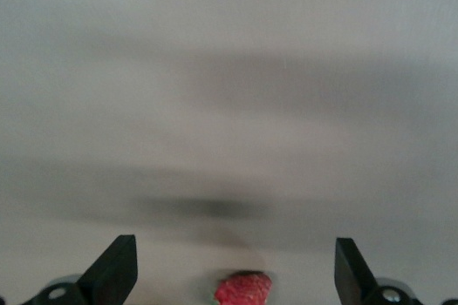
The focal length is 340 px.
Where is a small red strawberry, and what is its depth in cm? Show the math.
Position in the image: (240, 295)
Edges: (213, 300), (266, 300)
Apparent size = 266 - 213 = 53 px
Physical size ≈ 3.1 cm
Depth = focal length × physical size / apparent size = 340 × 3.1 / 53 = 19.9 cm
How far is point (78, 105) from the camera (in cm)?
16.9
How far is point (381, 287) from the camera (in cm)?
10.9
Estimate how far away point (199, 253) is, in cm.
20.1
